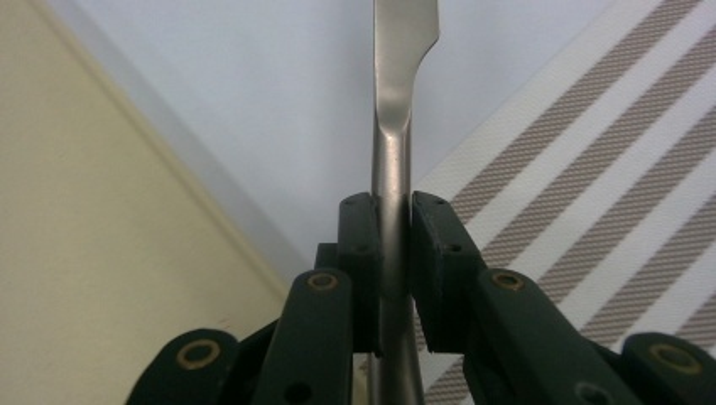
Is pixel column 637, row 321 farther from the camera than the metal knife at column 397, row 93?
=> yes
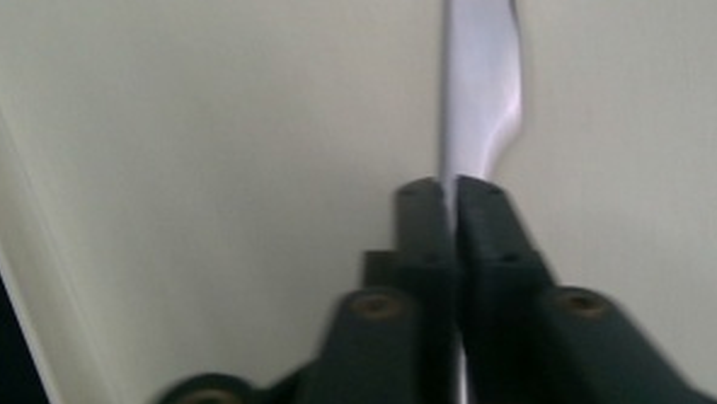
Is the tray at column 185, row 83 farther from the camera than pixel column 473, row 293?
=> yes
